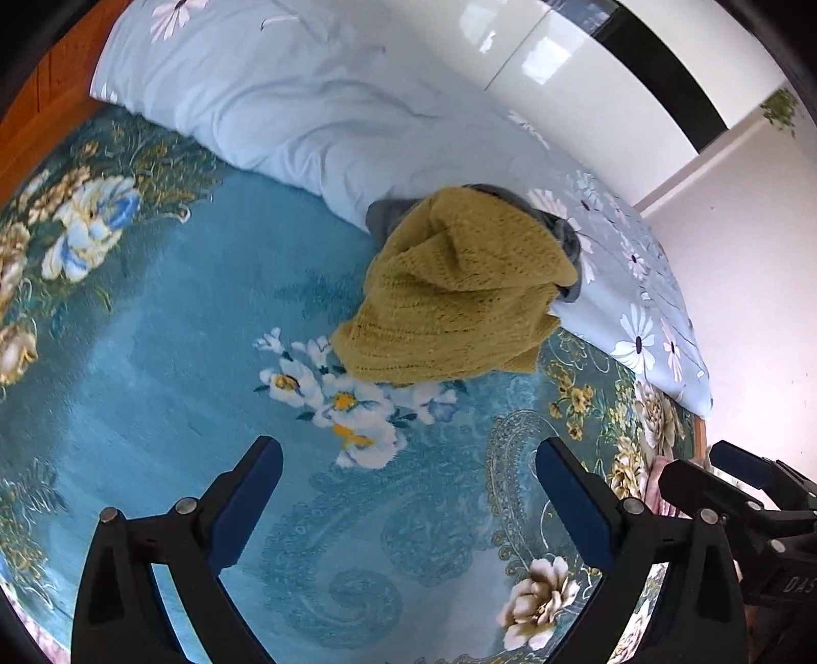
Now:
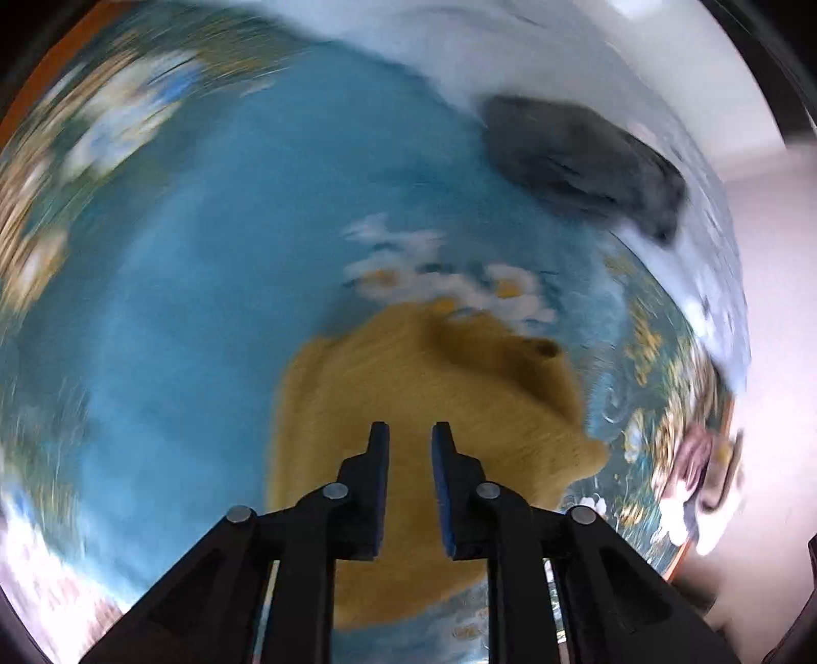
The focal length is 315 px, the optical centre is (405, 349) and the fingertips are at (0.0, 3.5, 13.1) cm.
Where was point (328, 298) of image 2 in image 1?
[238, 401]
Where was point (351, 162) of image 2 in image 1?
[257, 283]
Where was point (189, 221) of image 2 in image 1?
[131, 338]
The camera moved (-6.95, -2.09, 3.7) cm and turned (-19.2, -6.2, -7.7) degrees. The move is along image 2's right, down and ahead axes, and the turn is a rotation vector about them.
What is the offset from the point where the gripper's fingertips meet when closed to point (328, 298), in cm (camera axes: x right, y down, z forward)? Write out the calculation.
Match in image 1: (238, 401)
Lens distortion: too large to triangulate
Depth by eye ~ 26.2 cm
Right of the camera ~ -6.6 cm
Down from the camera ~ -4.4 cm
Offset = (right, down, depth) - fingertips = (-6.6, -4.4, 26.2) - (0.0, 3.5, 13.1) = (-6.6, -7.9, 13.1) cm
If I closed now, would that point be between the fingertips? no
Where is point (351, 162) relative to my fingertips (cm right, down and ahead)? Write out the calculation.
Match in image 1: (257, 283)
Lens distortion: too large to triangulate
Depth by eye ~ 26.6 cm
Right of the camera ~ -5.3 cm
Down from the camera ~ -18.4 cm
Offset = (right, down, depth) - fingertips = (-5.3, -18.4, 26.6) - (0.0, 3.5, 13.1) = (-5.3, -21.9, 13.5) cm
If I closed now, would that point be between the fingertips? no
